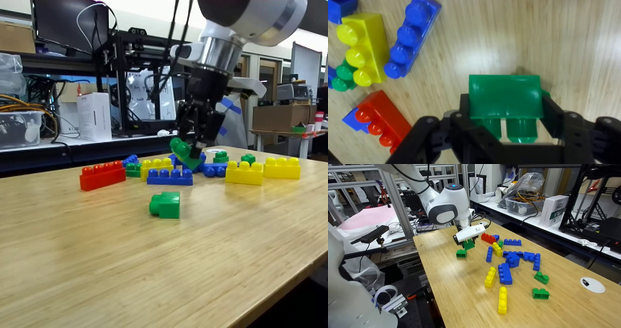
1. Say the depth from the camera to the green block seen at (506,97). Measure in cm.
about 15.1 centimeters
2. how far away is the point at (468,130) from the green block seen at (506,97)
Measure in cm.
about 6.3 centimeters
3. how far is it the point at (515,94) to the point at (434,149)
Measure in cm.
about 7.8 centimeters
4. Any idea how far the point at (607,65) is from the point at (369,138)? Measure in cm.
about 51.6 centimeters
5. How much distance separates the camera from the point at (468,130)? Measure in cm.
about 9.8 centimeters
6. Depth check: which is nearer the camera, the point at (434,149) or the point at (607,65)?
the point at (434,149)
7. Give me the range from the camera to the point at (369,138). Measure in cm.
about 44.9 centimeters
